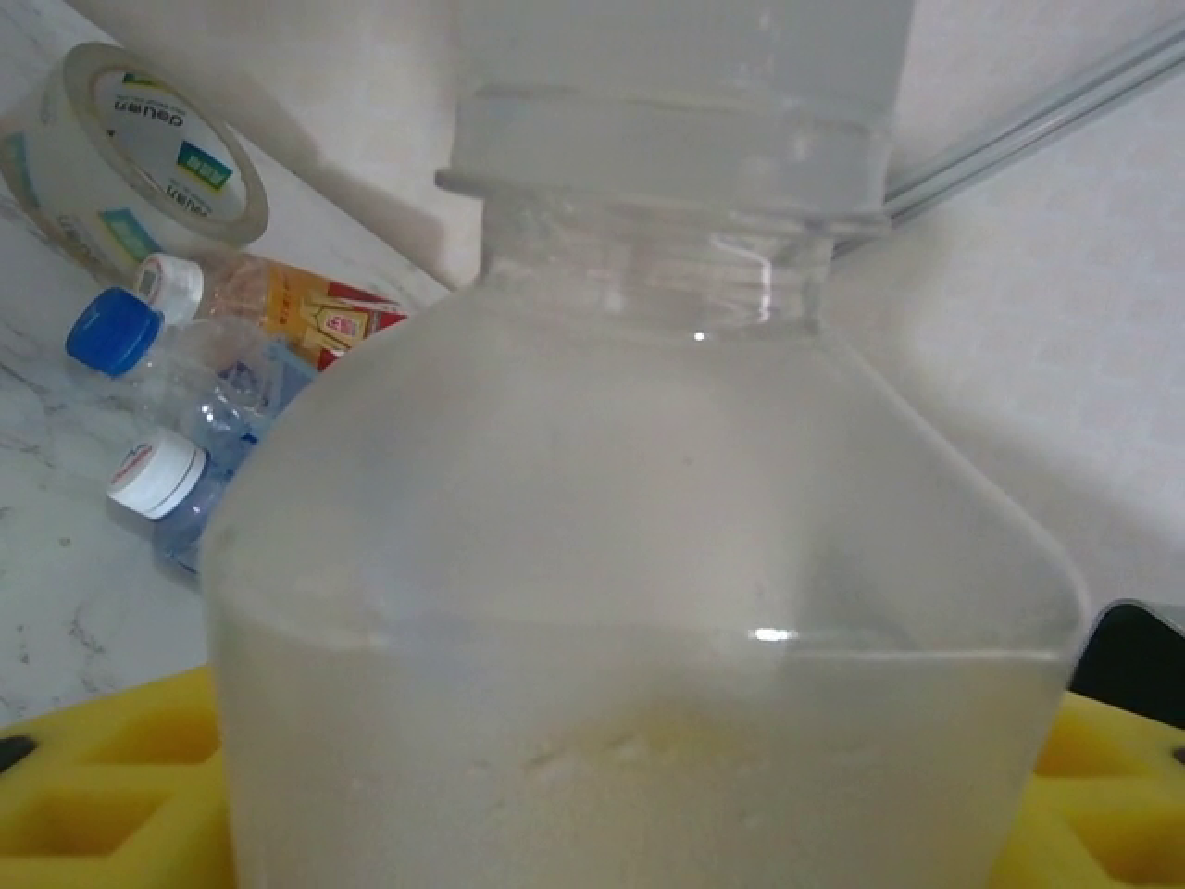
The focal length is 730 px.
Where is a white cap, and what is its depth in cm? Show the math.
Location: (158, 473)
Opposite edges: (135, 510), (181, 438)
Size in the image = √((181 - 135)² + (510 - 438)²) = 85 px
True size ≈ 3.0 cm
Distance = focal length × true size / size in the image = 730 × 3.0 / 85 = 25.8 cm
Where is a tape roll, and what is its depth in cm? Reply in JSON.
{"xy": [121, 167], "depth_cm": 29.9}
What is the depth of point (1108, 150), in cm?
65.9
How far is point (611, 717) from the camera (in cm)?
4.3
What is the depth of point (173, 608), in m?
0.28
